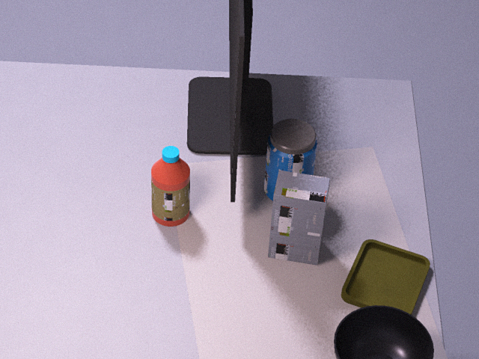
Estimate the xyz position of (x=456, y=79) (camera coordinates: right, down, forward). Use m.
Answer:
(0.662, -0.304, 3.501)

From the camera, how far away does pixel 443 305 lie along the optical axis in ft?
9.479

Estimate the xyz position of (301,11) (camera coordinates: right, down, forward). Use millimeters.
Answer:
(199, -541, 3704)

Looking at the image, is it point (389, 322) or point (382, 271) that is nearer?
point (389, 322)

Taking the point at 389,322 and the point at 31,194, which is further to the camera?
the point at 31,194

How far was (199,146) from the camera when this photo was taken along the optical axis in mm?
2221

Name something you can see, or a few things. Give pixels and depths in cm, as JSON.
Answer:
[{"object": "box", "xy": [298, 217], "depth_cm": 195.7}, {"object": "tray", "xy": [385, 277], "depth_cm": 202.2}]

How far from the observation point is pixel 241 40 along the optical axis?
5.818 feet

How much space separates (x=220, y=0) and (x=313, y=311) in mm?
1946

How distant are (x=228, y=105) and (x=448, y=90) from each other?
133.1 cm

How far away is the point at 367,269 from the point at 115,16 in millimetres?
1857

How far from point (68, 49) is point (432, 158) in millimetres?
1152

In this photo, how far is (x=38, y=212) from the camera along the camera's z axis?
209.9 centimetres

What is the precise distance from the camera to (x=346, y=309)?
1972 millimetres

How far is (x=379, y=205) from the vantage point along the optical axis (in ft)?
7.041

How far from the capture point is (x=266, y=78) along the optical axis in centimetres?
238.7

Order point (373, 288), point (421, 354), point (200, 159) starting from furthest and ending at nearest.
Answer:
point (200, 159), point (373, 288), point (421, 354)

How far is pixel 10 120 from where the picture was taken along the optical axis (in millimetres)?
2266
